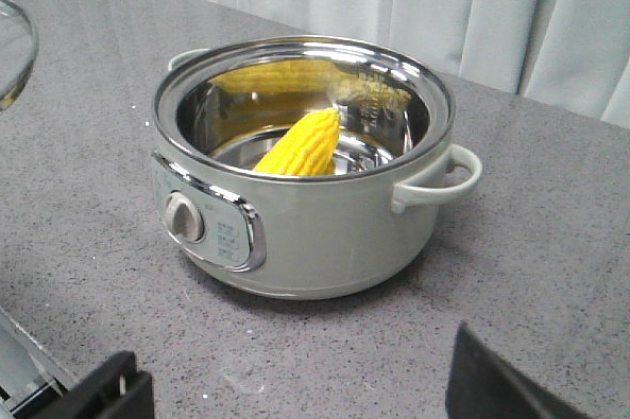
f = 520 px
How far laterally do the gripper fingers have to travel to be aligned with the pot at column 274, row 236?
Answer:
Left: 1.3 cm
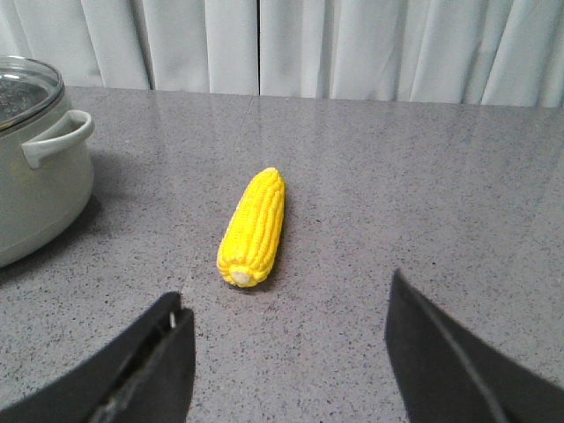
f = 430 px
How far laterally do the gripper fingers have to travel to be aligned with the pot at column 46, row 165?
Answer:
Left: 21.2 cm
